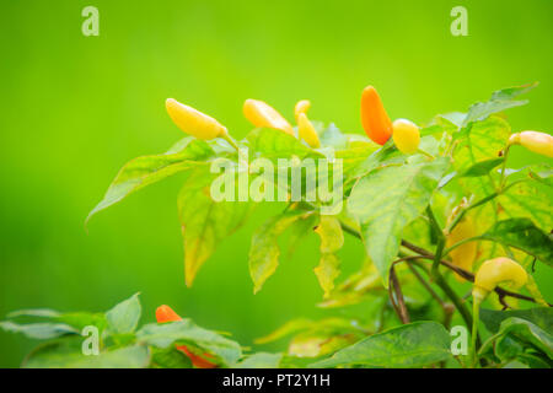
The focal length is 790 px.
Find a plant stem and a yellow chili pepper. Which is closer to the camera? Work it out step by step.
Plant stem: pixel (474, 332), depth ≈ 30.6 cm
Yellow chili pepper: pixel (463, 249), depth ≈ 39.3 cm
Comparison: 30.6 < 39.3
Closer: plant stem
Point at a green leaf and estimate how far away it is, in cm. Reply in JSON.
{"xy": [396, 348], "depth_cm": 29.3}
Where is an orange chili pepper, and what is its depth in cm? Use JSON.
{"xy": [172, 317], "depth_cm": 34.2}
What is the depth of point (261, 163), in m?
0.331
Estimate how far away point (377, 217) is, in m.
0.287
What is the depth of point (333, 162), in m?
0.324
